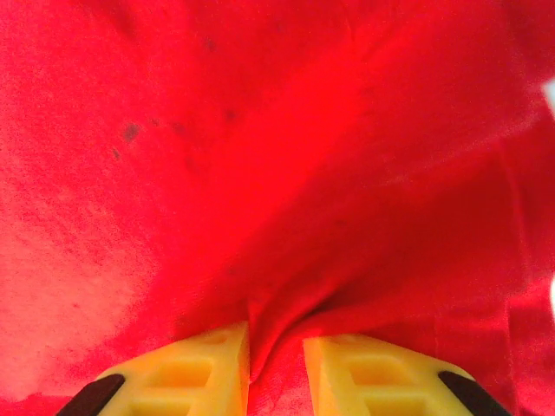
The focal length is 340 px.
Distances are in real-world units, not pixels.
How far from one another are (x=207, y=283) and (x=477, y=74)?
0.07 metres

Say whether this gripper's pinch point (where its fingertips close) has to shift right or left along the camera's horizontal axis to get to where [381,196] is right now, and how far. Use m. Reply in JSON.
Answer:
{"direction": "right", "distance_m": 0.022}

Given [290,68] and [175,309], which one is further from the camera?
[175,309]

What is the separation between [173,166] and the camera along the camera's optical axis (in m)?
0.07

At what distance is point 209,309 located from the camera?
87 millimetres

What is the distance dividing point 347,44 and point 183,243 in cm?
5.5

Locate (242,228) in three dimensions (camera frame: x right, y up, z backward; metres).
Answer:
(-0.007, -0.004, -0.078)

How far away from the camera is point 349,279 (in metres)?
0.08

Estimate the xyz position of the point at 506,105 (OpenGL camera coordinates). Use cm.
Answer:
(4.4, 2.0, -6.3)

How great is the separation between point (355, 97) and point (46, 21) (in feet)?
0.20

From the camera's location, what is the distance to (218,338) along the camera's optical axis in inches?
3.11

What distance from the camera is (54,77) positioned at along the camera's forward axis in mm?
69

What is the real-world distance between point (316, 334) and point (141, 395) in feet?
0.13

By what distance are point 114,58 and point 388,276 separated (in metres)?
0.07

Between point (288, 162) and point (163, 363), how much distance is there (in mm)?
49

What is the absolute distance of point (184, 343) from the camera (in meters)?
0.08

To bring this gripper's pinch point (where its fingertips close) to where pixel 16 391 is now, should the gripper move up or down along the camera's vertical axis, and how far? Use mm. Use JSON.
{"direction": "down", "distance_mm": 23}

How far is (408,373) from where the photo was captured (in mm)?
64

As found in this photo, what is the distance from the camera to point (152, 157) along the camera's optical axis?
7.4 cm

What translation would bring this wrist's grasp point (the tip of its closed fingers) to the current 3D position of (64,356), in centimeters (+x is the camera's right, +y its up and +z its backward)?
(-6.2, -0.8, -0.5)

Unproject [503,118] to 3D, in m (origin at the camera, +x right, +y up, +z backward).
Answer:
(0.044, 0.017, -0.064)

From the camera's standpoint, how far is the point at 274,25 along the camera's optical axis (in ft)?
0.20

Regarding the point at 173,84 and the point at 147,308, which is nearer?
the point at 173,84

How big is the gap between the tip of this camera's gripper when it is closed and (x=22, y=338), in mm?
74
